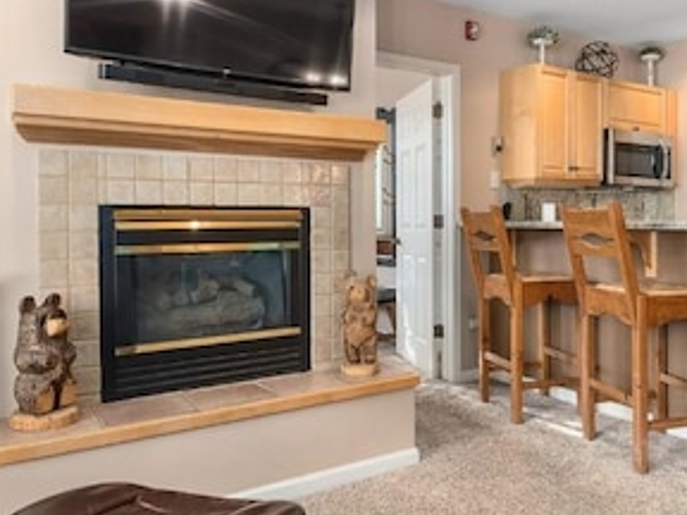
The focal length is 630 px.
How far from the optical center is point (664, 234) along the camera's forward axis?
120 inches

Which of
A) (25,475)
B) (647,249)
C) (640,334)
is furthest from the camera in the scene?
(647,249)

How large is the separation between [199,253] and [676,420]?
83.4 inches

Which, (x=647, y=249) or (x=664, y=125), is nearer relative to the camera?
(x=647, y=249)

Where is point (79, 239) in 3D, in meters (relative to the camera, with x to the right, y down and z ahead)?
(-0.97, -0.08, 2.43)

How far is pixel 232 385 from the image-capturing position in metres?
2.67

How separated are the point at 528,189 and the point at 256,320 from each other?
2.58 meters

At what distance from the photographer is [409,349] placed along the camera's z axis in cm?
470

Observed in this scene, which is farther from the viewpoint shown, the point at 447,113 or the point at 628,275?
the point at 447,113

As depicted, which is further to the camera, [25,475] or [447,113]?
[447,113]

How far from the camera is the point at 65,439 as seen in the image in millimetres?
2114

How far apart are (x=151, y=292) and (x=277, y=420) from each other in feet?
2.36

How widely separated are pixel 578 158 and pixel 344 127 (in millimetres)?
2321

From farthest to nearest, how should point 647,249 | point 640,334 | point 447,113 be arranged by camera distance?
point 447,113, point 647,249, point 640,334

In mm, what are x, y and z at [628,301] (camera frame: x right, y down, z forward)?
(1241, 184, 2631)

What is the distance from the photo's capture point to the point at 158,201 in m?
2.57

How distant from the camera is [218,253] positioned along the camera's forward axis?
2713mm

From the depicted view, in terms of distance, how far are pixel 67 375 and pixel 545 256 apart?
2.69 metres

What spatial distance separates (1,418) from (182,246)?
857 millimetres

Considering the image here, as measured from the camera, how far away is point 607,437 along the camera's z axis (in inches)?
120

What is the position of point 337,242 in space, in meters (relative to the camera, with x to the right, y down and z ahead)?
(-0.01, -0.08, 2.95)

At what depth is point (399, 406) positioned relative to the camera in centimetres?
276

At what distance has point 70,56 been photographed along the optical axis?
2339 millimetres
